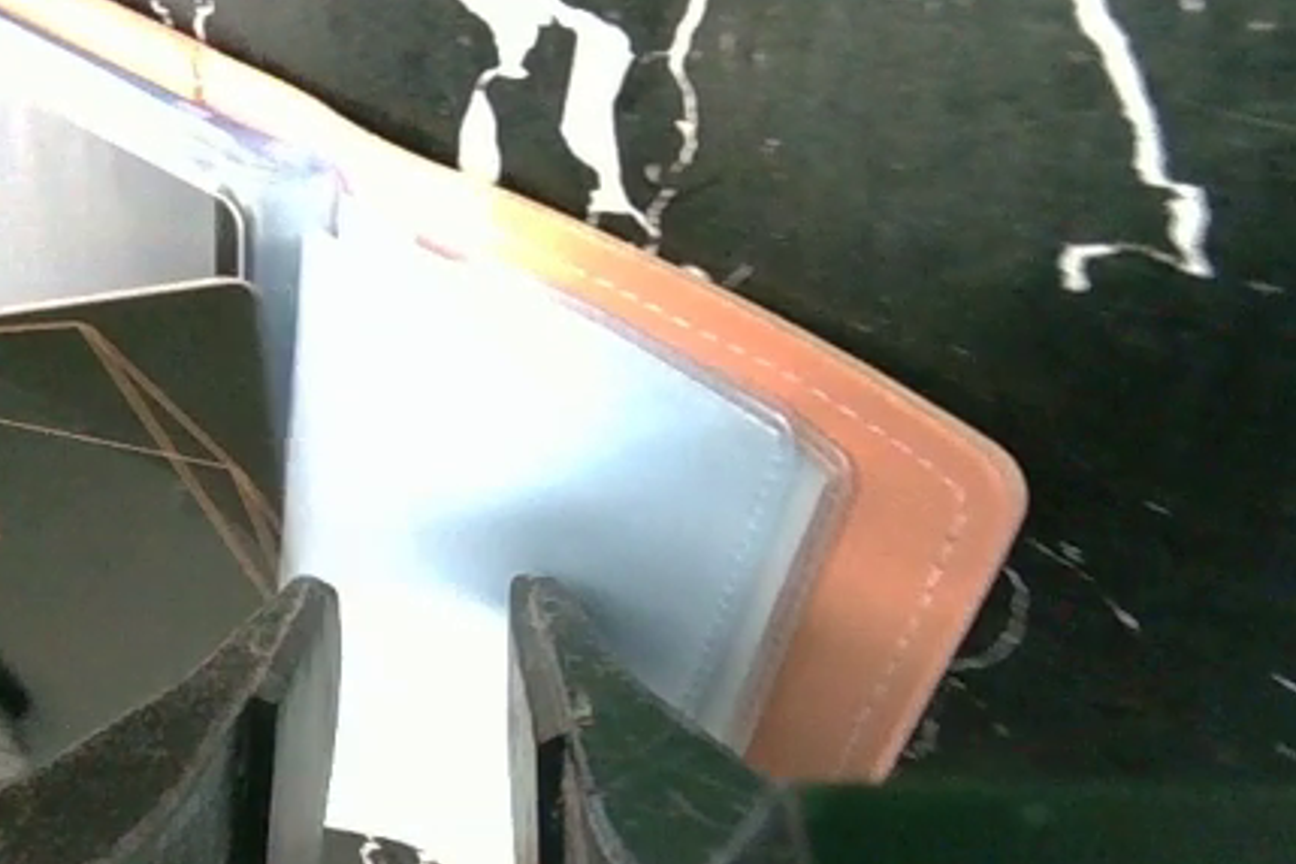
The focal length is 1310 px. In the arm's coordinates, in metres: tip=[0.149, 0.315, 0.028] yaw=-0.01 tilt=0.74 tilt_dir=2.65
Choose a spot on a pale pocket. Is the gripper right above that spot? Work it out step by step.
Pale pocket: pixel (560, 439)
Where the gripper would land: (443, 584)
Error right in the image ≈ 0.014 m
Error up in the image ≈ 0.023 m
Image right, in the arm's axes = (cos(yaw), sin(yaw)) = (cos(-0.01), sin(-0.01)) = (1.000, -0.010)
Image up, in the arm's axes = (-sin(yaw), cos(yaw)) = (0.010, 1.000)
Move = error right * image right + error up * image up = 0.014 * (1.000, -0.010) + 0.023 * (0.010, 1.000) = (0.014, 0.023) m
Goal = tip + move = (0.149, 0.315) + (0.014, 0.023) = (0.163, 0.338) m
Distance to move = sqrt(0.014^2 + 0.023^2) = 0.027 m
Lined up (within 0.02 m)? 0.027 >= 0.02, so no
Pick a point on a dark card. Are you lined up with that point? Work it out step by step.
Dark card: pixel (1, 506)
Where the gripper would land: (443, 584)
Error right in the image ≈ -0.034 m
Error up in the image ≈ 0.014 m
Image right, in the arm's axes = (cos(yaw), sin(yaw)) = (cos(-0.01), sin(-0.01)) = (1.000, -0.010)
Image up, in the arm's axes = (-sin(yaw), cos(yaw)) = (0.010, 1.000)
Move = error right * image right + error up * image up = -0.034 * (1.000, -0.010) + 0.014 * (0.010, 1.000) = (-0.034, 0.014) m
Goal = tip + move = (0.149, 0.315) + (-0.034, 0.014) = (0.115, 0.329) m
Distance to move = sqrt((-0.034)^2 + 0.014^2) = 0.037 m
Lined up (within 0.02 m)? 0.037 >= 0.02, so no
